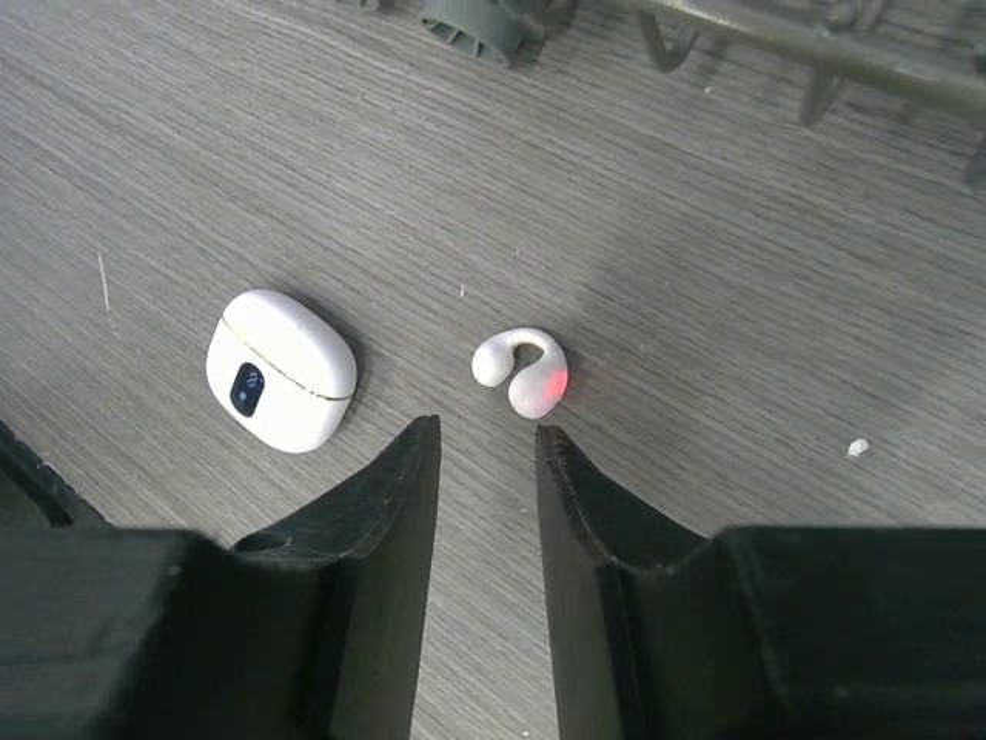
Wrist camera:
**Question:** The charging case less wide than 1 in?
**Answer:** no

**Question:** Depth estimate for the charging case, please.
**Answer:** 7.4 in

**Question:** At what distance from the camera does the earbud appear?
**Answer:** 6.5 in

